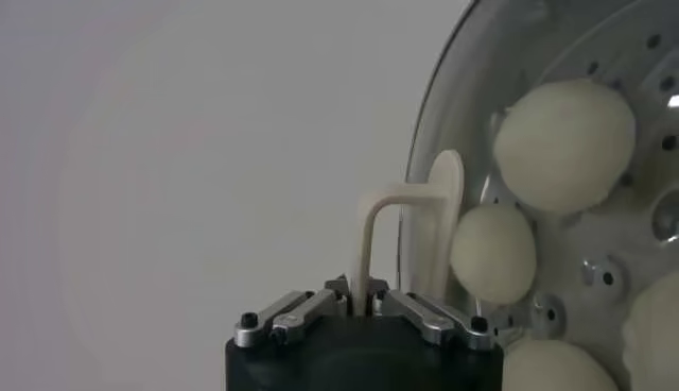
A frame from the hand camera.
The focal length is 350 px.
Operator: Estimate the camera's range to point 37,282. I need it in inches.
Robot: About 18.7 in
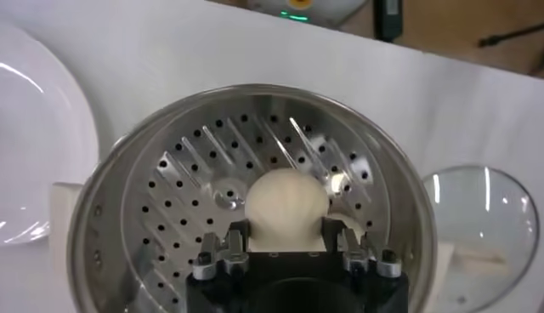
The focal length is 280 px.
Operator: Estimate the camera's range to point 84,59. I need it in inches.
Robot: About 15.1 in
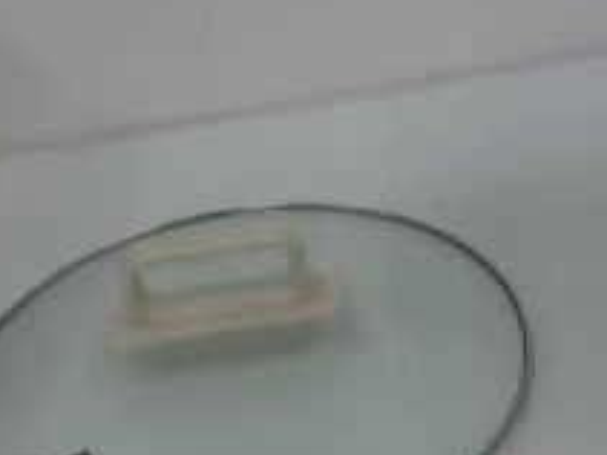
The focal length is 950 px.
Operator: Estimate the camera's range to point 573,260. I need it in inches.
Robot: About 19.5 in
